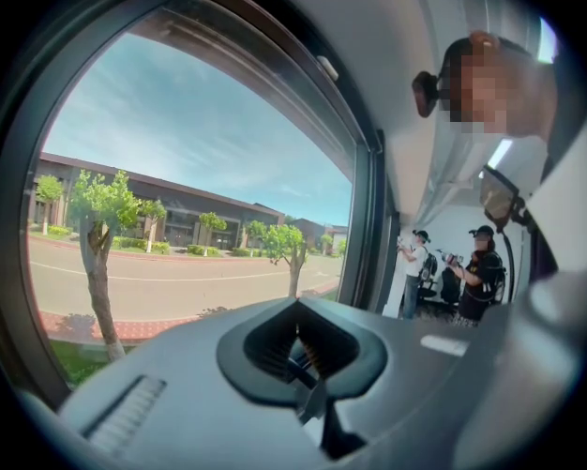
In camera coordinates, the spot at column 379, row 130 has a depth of 52.2 centimetres.
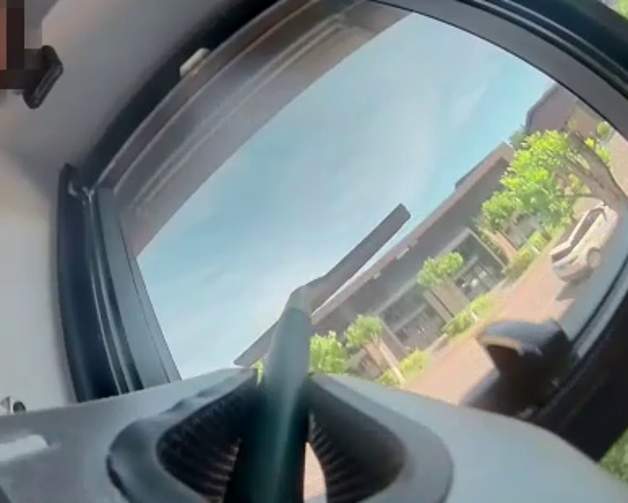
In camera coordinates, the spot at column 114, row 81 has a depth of 38.4 centimetres.
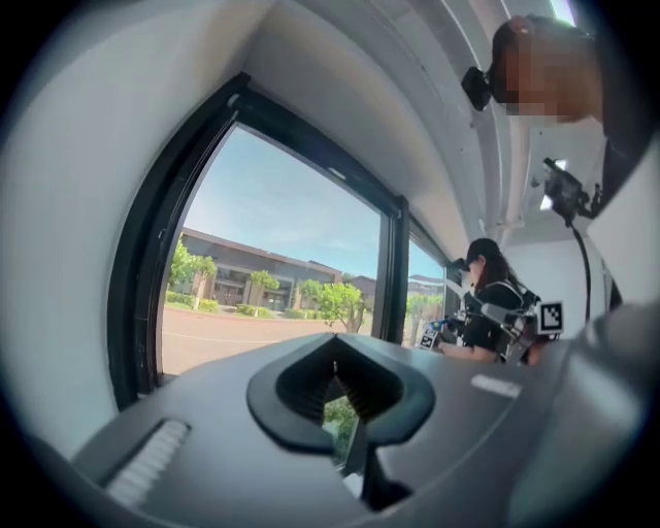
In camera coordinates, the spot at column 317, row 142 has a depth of 43.9 centimetres.
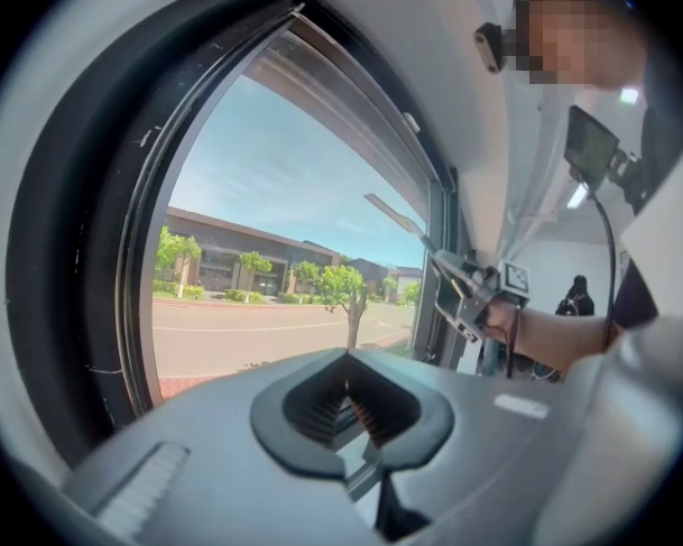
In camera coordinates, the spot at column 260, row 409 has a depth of 4.8 centimetres.
